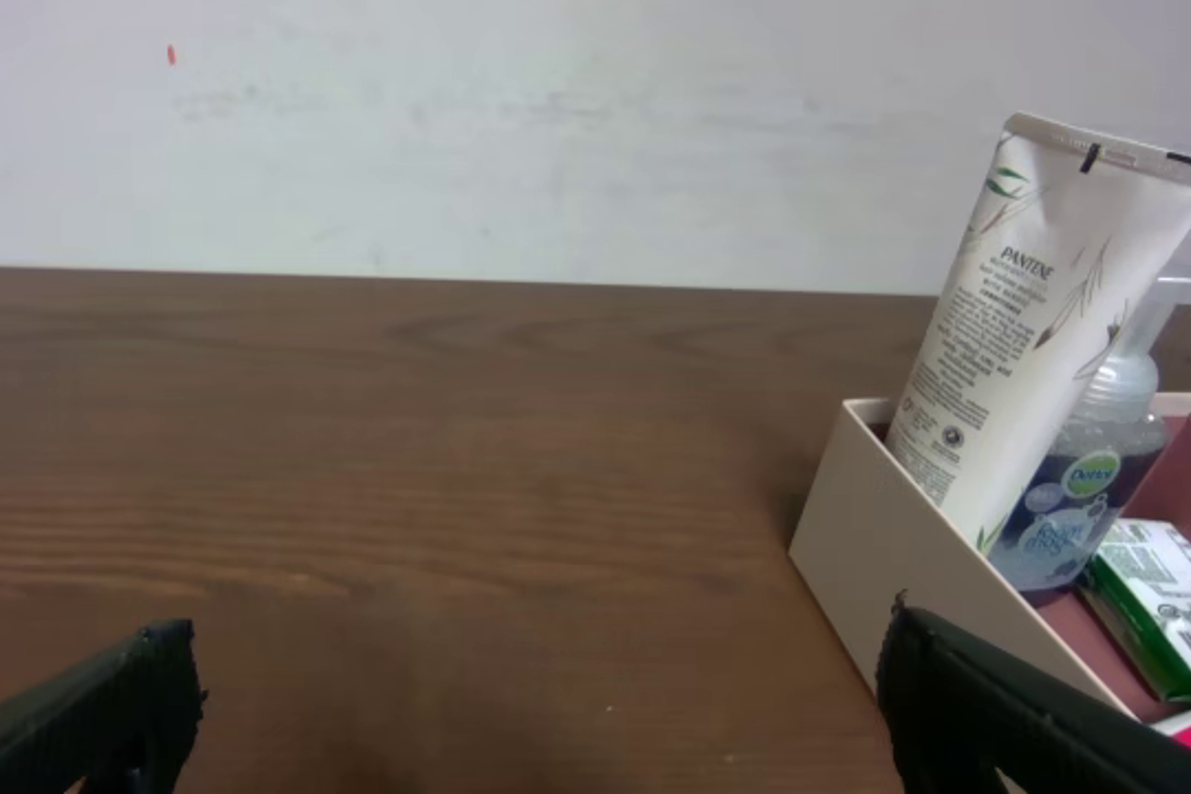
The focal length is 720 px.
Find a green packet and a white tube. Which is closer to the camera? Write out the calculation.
Green packet: at (1150, 583), depth ≈ 31.1 cm
White tube: at (1090, 201), depth ≈ 21.4 cm
Compare the depths: 21.4 < 31.1
Closer: white tube
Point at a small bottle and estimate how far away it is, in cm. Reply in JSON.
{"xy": [1110, 440], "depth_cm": 27.7}
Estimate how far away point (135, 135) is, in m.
0.530
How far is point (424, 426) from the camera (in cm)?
43.1
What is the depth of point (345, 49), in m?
0.508
